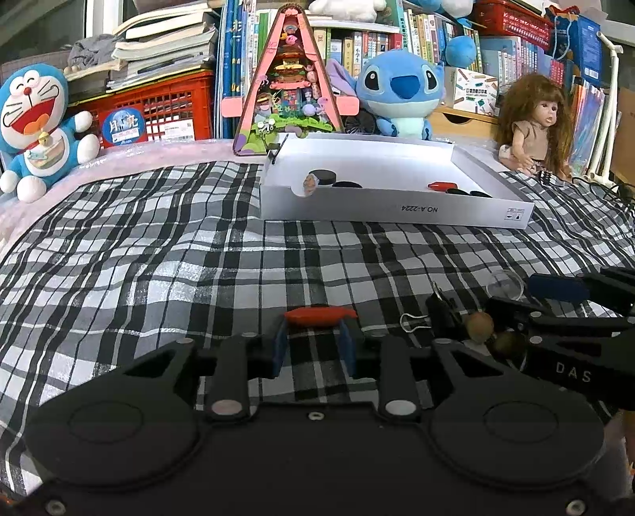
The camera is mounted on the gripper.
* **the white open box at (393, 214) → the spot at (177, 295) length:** 19.5 cm
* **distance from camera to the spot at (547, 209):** 31.6 cm
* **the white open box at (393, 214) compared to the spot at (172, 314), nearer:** the spot at (172, 314)
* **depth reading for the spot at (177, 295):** 17.4 cm
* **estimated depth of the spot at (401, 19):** 45.1 cm
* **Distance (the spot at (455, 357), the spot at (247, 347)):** 6.7 cm
